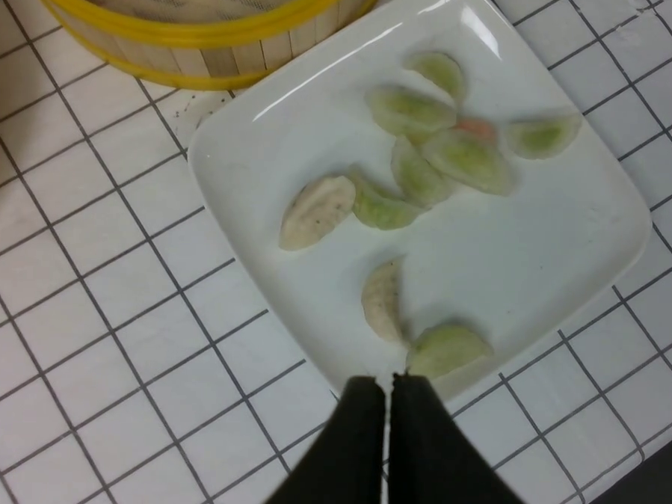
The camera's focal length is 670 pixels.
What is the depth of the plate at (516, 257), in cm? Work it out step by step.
Actual size ≈ 23.2 cm
Edge pixels: (316, 47), (522, 350)
Size in pixels = √((522 − 316)² + (350 − 47)²) = 366 px
Distance = focal length × actual size / size in pixels = 670 × 23.2 / 366 = 42.5 cm
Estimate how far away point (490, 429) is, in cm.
41.5
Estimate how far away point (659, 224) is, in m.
0.45
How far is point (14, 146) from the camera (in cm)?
43.6
